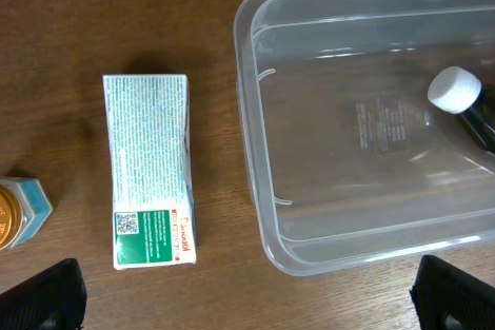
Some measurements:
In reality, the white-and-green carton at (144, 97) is 4.7 centimetres wide.
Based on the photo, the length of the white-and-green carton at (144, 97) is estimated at 11.7 centimetres.
